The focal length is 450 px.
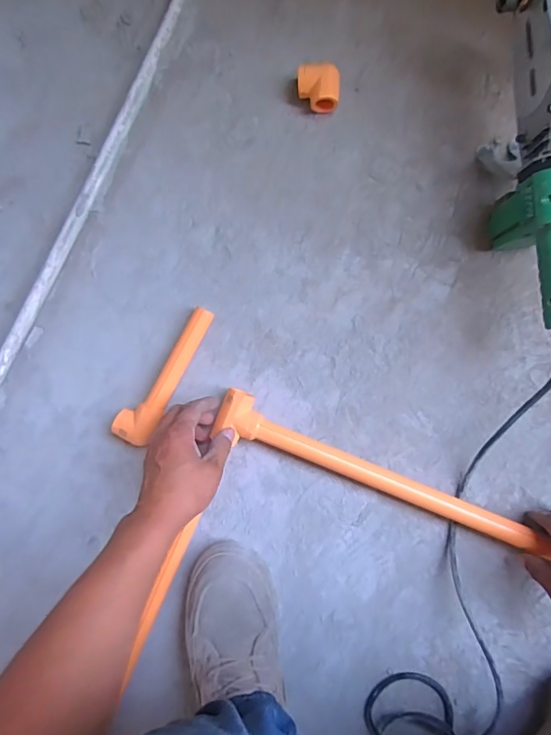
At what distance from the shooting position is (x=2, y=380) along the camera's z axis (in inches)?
23.13

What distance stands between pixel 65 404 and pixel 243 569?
1.013ft

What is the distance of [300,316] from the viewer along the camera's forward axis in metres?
0.571

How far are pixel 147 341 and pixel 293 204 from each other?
0.255 m

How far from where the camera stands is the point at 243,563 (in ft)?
1.730

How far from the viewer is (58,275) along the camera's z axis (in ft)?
1.913

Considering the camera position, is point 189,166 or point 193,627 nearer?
point 193,627

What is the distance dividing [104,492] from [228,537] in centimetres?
17.2

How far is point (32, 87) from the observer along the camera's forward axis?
0.603 metres

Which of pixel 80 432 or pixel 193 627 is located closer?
pixel 193 627

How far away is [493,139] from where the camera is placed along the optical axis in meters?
0.557

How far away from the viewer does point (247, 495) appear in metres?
0.575

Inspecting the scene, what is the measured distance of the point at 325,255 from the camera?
0.570m

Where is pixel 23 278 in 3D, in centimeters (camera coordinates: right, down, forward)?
(-33.2, -11.8, 60.1)

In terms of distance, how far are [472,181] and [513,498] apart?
1.267 ft

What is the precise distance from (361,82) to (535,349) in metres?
0.391

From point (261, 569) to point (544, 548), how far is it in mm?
321

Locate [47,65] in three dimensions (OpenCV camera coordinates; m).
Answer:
(-0.300, -0.397, 0.599)

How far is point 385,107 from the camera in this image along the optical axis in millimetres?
563

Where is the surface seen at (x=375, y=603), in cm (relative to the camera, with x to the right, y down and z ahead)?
(12.3, 28.9, 55.8)
